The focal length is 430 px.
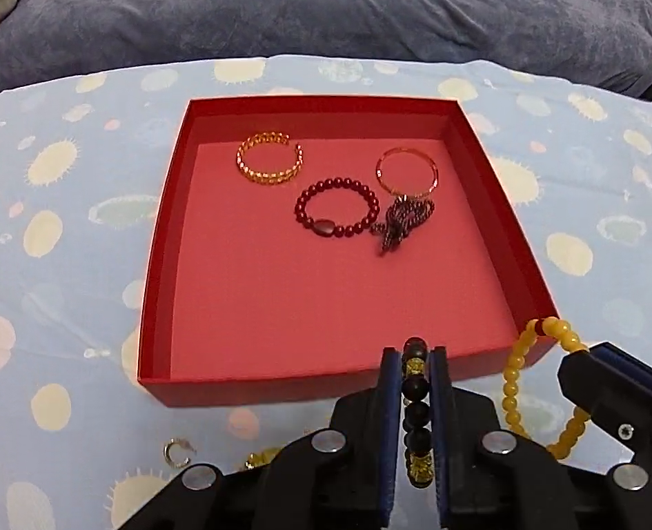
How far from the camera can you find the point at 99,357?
0.253 metres

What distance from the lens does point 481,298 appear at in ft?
0.947

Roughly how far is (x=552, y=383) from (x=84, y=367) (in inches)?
12.52

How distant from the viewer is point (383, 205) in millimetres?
336

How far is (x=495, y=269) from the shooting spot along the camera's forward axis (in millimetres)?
301

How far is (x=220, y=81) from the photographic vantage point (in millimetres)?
432

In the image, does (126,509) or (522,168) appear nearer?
(126,509)

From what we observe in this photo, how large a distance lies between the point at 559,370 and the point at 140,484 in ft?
0.755

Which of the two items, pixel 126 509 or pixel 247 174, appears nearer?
pixel 126 509

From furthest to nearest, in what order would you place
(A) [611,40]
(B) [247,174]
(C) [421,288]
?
(A) [611,40] → (B) [247,174] → (C) [421,288]

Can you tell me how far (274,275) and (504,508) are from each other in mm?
244

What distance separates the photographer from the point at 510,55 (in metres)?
0.842

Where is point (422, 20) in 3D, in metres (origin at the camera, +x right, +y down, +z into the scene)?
(0.188, -0.531, 0.794)

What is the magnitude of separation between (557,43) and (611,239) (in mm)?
781

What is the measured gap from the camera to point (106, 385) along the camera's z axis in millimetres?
243

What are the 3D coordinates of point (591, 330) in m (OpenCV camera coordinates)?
(0.199, 0.052, 0.274)

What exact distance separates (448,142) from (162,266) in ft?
0.898

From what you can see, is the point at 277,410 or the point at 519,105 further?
the point at 519,105

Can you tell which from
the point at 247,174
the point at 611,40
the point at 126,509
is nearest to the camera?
the point at 126,509

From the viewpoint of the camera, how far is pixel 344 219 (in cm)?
32.7

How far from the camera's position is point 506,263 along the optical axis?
0.285 meters

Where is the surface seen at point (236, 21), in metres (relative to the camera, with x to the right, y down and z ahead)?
(-0.205, -0.488, 0.760)

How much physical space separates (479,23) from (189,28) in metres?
0.633
